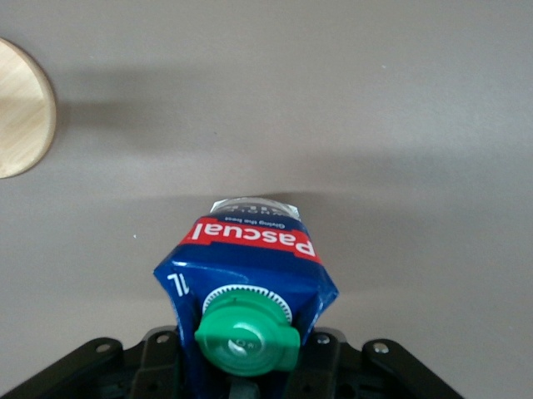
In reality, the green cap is 1.3 in wide.
